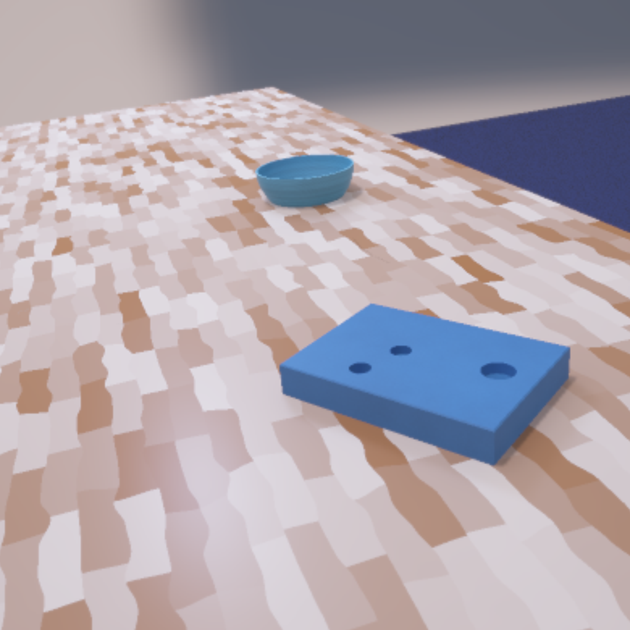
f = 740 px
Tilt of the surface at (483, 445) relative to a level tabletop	90°
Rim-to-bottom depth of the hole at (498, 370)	0.4 centimetres
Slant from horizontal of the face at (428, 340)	0°
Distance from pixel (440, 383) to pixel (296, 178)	31.5 centimetres
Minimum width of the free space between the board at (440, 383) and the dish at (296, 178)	18.3 centimetres
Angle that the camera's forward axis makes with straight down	65°
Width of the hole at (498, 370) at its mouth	1.2 centimetres
